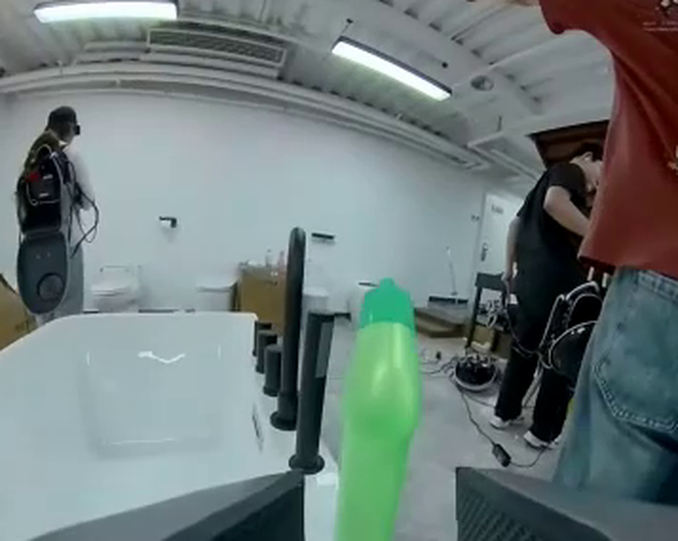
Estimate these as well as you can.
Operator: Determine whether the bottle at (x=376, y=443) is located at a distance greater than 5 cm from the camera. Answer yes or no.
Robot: yes
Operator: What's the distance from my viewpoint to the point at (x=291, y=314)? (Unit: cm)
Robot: 36.7 cm
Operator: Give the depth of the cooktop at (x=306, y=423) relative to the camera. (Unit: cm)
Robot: not in view
